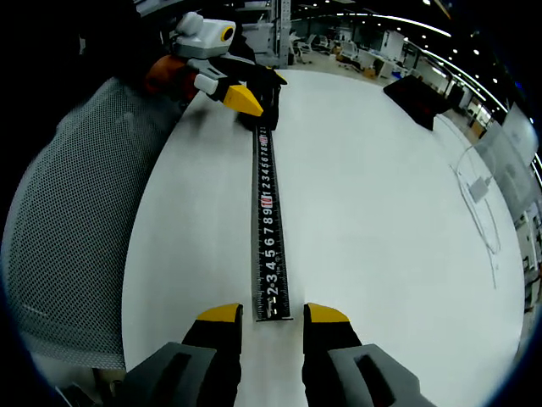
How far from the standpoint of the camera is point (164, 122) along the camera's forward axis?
25.7 centimetres

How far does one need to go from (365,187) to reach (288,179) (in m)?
0.09

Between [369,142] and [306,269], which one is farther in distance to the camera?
[369,142]

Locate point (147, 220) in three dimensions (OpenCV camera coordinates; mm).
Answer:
(-139, 5, 167)

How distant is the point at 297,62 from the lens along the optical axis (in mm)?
2483

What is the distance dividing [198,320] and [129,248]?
0.14 meters

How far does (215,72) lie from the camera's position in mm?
162

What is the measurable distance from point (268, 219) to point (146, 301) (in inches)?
5.59

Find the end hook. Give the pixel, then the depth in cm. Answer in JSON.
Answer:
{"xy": [273, 315], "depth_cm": 11.4}

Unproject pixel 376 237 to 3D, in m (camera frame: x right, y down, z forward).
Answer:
(0.108, 0.023, 0.162)

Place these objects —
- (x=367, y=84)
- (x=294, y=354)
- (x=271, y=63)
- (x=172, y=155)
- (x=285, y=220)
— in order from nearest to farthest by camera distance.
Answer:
1. (x=294, y=354)
2. (x=285, y=220)
3. (x=172, y=155)
4. (x=367, y=84)
5. (x=271, y=63)

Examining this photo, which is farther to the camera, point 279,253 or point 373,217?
point 373,217

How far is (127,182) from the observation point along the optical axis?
185 millimetres

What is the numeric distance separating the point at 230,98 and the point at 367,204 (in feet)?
0.65

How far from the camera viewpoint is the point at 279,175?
19.6 cm

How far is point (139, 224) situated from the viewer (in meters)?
0.16

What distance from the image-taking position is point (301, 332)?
0.12 metres

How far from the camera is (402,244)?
157 millimetres
